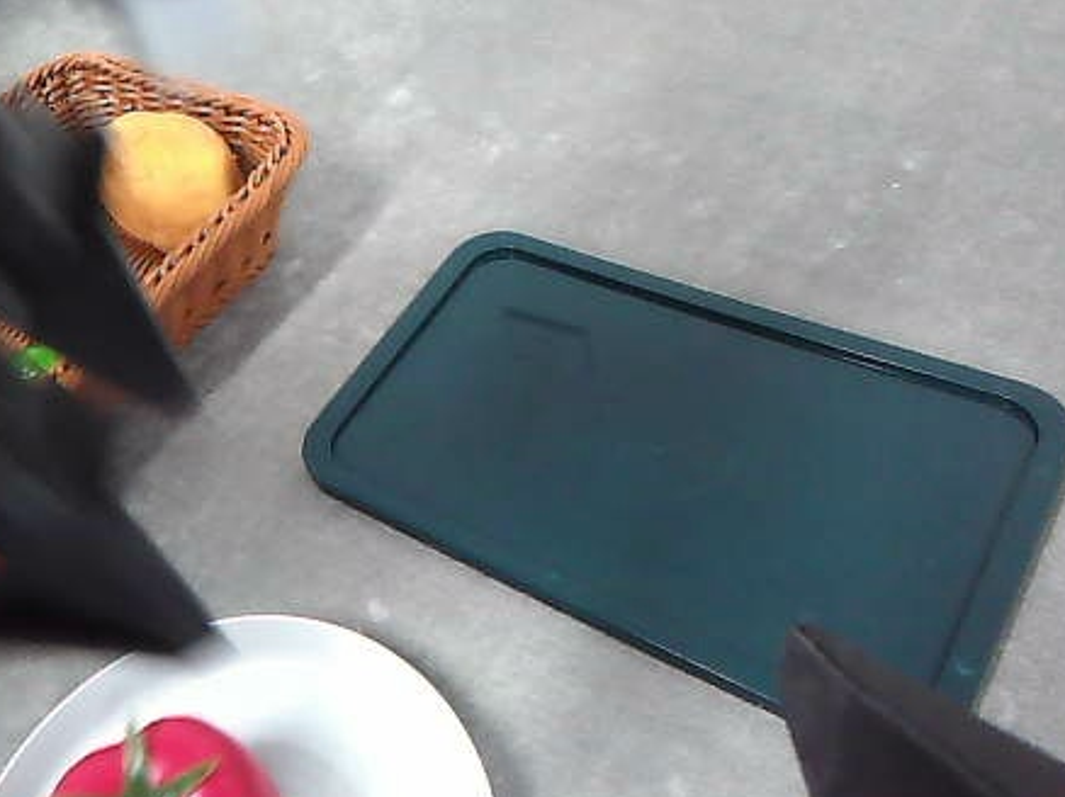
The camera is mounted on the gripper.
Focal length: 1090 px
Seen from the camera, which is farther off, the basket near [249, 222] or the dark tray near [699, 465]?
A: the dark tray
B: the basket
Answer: B
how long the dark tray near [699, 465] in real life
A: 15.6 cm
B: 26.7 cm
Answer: B
